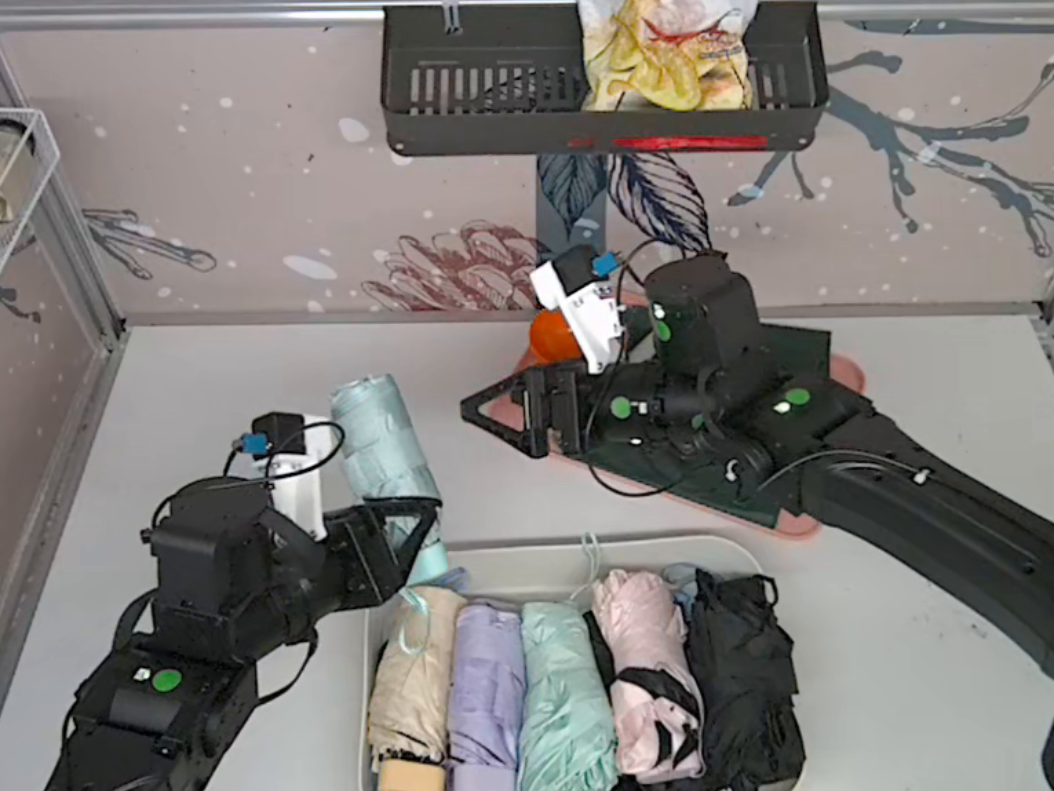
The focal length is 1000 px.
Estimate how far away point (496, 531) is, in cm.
101.7
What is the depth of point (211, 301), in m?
1.260
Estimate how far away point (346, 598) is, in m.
0.692
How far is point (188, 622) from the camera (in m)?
0.591
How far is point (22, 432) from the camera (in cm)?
114.6
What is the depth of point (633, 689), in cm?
80.2
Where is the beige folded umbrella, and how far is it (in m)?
(418, 658), 0.839 m
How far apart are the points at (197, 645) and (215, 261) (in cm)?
73.0
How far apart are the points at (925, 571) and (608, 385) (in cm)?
24.8
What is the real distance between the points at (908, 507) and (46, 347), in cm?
99.5
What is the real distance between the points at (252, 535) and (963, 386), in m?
0.880
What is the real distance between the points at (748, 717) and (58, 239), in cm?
91.4
